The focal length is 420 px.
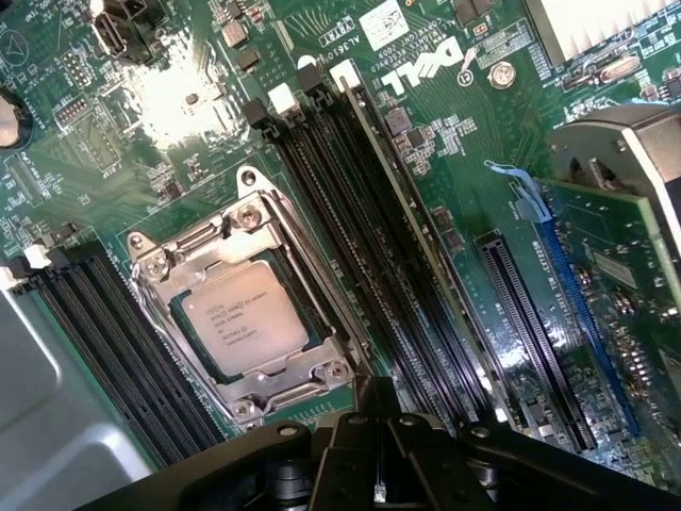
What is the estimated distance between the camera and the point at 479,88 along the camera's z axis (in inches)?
5.40

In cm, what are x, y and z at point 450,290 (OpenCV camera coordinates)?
(3.5, 1.0, 13.4)

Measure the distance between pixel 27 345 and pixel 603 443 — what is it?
243mm

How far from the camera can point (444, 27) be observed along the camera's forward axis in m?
0.13

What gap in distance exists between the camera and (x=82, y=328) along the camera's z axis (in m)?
0.18

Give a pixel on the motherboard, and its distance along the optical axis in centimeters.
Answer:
(447,192), 14.8 centimeters

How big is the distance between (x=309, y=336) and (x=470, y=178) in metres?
0.08

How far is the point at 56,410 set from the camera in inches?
7.03

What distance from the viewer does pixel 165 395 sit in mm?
186

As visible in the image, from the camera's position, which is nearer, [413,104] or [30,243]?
[413,104]

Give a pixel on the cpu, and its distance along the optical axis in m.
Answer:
(236,319), 0.164 m

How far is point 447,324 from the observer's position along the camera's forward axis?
157mm

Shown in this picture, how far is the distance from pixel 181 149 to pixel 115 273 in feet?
0.20

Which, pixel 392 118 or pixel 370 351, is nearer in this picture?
pixel 392 118

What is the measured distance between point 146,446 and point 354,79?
187mm

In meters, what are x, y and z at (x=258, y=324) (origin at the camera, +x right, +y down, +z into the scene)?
(-0.032, 0.025, 0.163)

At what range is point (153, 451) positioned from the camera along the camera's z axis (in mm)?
197

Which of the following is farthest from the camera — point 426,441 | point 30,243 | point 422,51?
point 30,243

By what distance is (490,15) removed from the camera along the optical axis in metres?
0.13
